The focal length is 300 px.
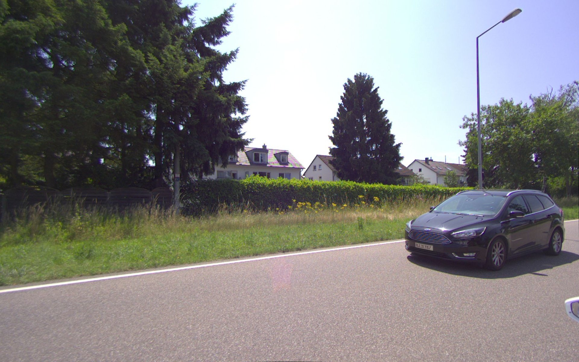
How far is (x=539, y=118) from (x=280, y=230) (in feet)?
97.0

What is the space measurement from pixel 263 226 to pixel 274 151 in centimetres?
4443

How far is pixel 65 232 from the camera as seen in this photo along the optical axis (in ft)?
26.3

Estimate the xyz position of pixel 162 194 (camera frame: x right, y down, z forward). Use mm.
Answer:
(-6916, 579, 15929)

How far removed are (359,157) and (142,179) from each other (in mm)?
22491

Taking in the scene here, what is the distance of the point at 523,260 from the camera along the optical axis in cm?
596

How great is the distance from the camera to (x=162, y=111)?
13600 millimetres

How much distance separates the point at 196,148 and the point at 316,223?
6895 millimetres

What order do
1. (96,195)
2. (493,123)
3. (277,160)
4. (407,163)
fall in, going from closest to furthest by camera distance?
(96,195) < (493,123) < (277,160) < (407,163)

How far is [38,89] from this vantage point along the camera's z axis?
10590 mm

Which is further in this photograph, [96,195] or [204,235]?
[96,195]

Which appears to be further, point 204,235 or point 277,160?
point 277,160

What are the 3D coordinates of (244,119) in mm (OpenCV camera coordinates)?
(-3032, -3995, 19204)

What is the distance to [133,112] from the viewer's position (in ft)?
41.8

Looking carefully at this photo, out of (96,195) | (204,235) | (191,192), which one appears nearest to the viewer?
(204,235)

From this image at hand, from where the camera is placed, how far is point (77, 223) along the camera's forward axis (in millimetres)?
8287

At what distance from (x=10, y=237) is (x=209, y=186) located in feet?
32.2

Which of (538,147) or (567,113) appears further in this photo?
(567,113)

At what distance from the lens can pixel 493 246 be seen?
5824 mm

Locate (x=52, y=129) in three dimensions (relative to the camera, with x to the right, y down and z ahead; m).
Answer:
(-8.71, -1.87, 10.81)

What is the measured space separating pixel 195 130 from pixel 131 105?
337 centimetres

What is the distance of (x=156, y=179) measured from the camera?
52.8 feet

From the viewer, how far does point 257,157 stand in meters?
56.0
